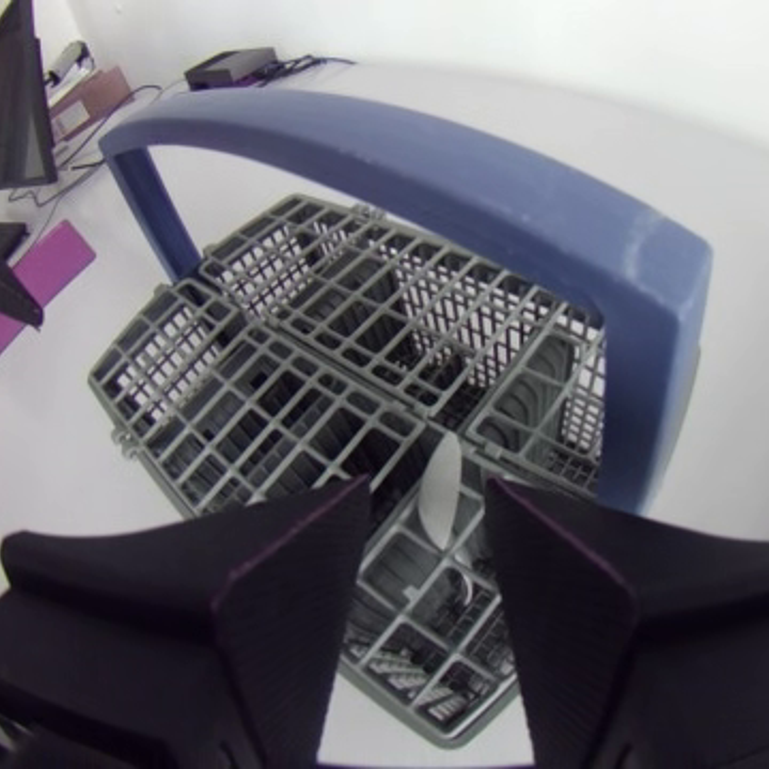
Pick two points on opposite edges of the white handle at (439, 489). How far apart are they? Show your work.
True span: about 2.9 cm
Edges: (429, 538), (452, 434)
Apparent span = sqrt((452 - 429)^2 + (538 - 434)^2) = 107 px
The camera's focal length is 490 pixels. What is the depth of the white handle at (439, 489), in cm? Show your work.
Depth = focal length * true span / apparent span = 490 * 2.9 / 107 = 13.3 cm
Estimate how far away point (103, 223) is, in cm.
56.1
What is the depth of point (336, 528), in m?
0.079
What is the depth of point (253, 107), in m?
0.081
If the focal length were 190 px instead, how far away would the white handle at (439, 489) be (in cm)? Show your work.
Depth = focal length * true span / apparent span = 190 * 2.9 / 107 = 5.1 cm
